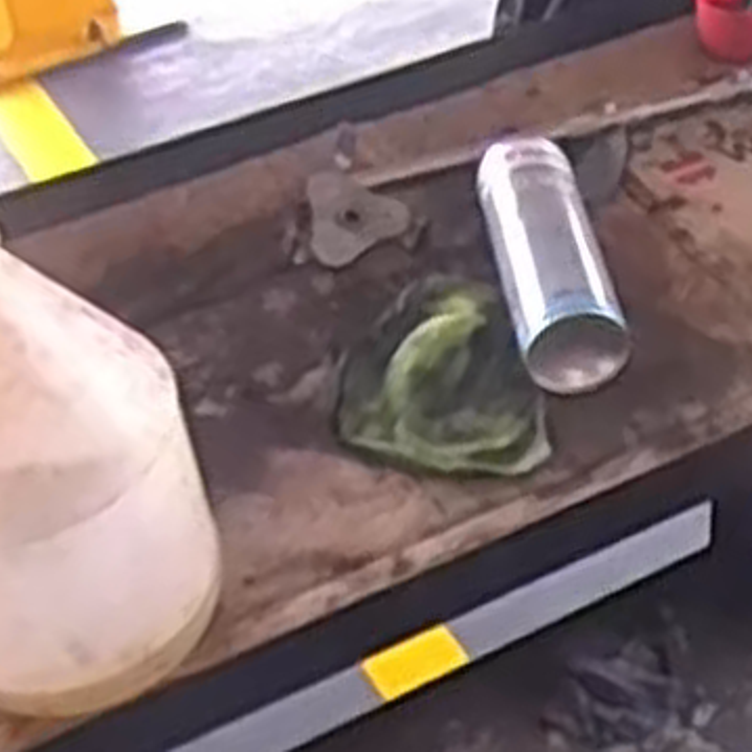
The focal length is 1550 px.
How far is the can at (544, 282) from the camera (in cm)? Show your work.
Edge pixels: (516, 137), (589, 393)
Physical size ≈ 17.4 cm
Size in pixels = √((589 − 516)² + (393 − 137)²) = 266 px
Distance = focal length × physical size / size in pixels = 1550 × 17.4 / 266 = 101.4 cm
